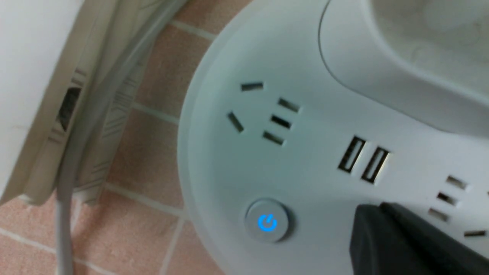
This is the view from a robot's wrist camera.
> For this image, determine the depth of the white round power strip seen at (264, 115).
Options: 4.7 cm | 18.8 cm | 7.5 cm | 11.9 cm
11.9 cm
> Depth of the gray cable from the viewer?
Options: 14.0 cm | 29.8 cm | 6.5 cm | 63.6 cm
14.0 cm
